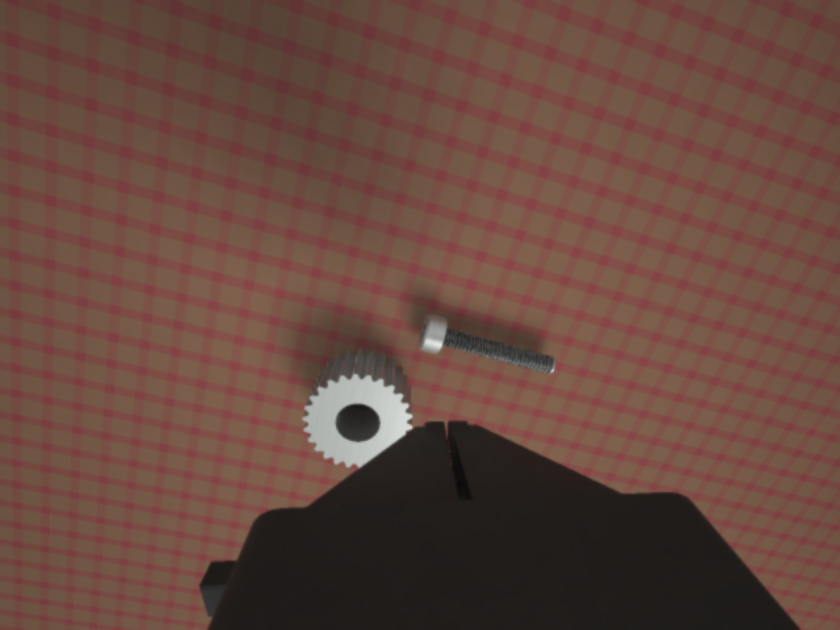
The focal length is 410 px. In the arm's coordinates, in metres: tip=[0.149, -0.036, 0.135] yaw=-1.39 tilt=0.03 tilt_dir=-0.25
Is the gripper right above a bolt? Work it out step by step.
Bolt: pixel (479, 345)
Where the gripper would land: (433, 360)
Gap right in the image ≈ 0.018 m
Gap up in the image ≈ 0.010 m
Image right, in the arm's axes = (cos(yaw), sin(yaw)) = (cos(-1.39), sin(-1.39)) = (0.180, -0.984)
Image up, in the arm's axes = (-sin(yaw), cos(yaw)) = (0.984, 0.180)
Move = gap right × image right + gap up × image up = 0.018 × (0.180, -0.984) + 0.010 × (0.984, 0.180) = (0.013, -0.016) m
New position = tip + move = (0.149, -0.036) + (0.013, -0.016) = (0.162, -0.052) m
Distance to move = √(0.013² + (-0.016)²) = 0.021 m
Lined up (within 0.02 m)? 0.021 ≥ 0.02, so no
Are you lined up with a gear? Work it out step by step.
Gear: pixel (353, 423)
Where the gripper would land: (433, 360)
Gap right in the image ≈ -0.036 m
Gap up in the image ≈ -0.022 m
Image right, in the arm's axes = (cos(yaw), sin(yaw)) = (cos(-1.39), sin(-1.39)) = (0.180, -0.984)
Image up, in the arm's axes = (-sin(yaw), cos(yaw)) = (0.984, 0.180)
Move = gap right × image right + gap up × image up = -0.036 × (0.180, -0.984) + (-0.022) × (0.984, 0.180) = (-0.028, 0.031) m
New position = tip + move = (0.149, -0.036) + (-0.028, 0.031) = (0.121, -0.005) m
Distance to move = √((-0.028)² + 0.031²) = 0.042 m
Lined up (within 0.02 m)? 0.042 ≥ 0.02, so no
